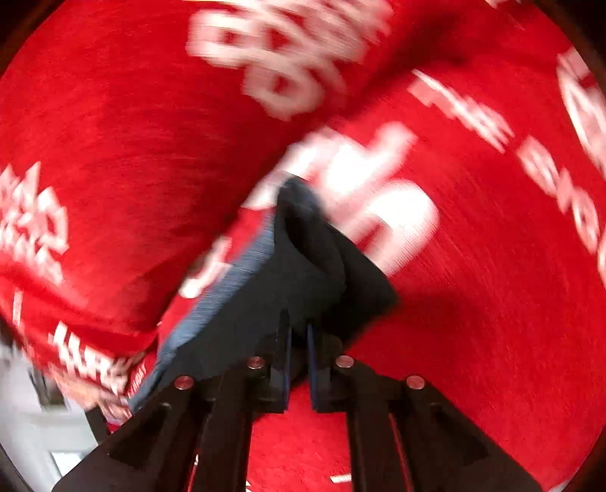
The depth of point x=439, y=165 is 156 millimeters.
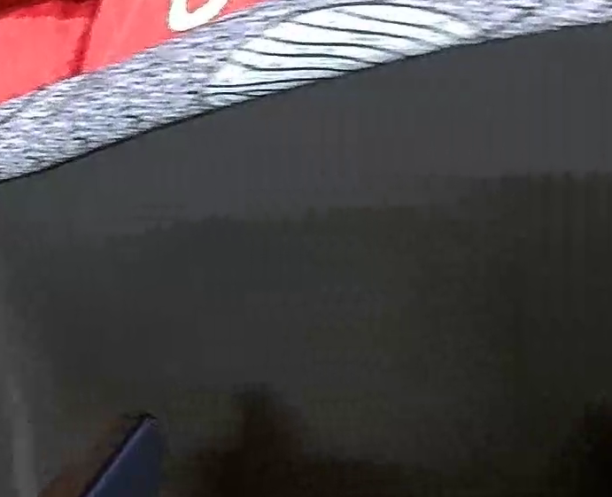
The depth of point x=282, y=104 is 164 millimeters.
